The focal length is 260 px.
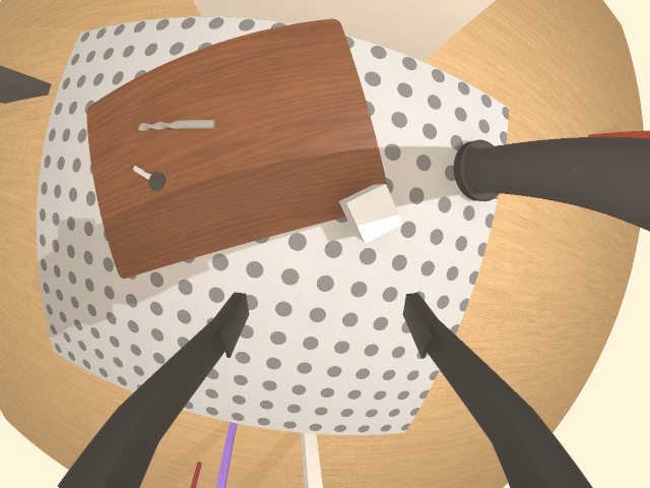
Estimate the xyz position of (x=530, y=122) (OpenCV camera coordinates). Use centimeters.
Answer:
(132.5, -78.2, 118.9)

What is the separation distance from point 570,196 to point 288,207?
30.3cm

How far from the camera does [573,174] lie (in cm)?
13.7

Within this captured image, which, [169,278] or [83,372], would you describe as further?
[83,372]

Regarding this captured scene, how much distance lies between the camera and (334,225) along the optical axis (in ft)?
1.070

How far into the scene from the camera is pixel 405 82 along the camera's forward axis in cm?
29.9

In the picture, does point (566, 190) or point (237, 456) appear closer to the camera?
point (566, 190)

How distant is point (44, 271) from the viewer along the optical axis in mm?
281

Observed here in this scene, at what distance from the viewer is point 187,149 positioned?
0.939 ft

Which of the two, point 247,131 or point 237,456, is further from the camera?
point 237,456

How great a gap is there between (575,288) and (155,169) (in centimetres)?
274.3

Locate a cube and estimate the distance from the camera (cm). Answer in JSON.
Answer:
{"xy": [371, 212], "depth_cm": 27.8}

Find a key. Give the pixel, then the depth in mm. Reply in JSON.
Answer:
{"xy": [152, 178], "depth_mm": 284}

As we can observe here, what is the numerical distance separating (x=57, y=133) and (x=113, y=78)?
0.144 meters

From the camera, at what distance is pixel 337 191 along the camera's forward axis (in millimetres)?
318

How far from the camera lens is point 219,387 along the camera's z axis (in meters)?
0.355

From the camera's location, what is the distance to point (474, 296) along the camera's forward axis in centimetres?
135.2

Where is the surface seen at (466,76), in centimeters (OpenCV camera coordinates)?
(79.0, -93.1, 110.0)

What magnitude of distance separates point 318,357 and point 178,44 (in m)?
0.502
